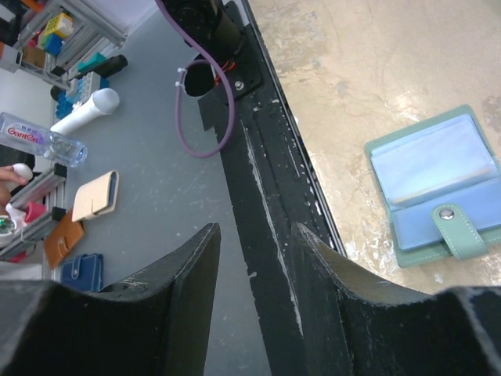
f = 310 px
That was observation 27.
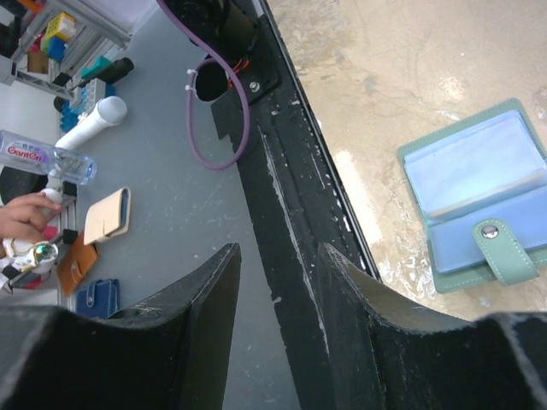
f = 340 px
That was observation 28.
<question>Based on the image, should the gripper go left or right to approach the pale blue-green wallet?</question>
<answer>Right.</answer>
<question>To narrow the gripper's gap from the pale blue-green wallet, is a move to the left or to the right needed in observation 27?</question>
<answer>Right.</answer>
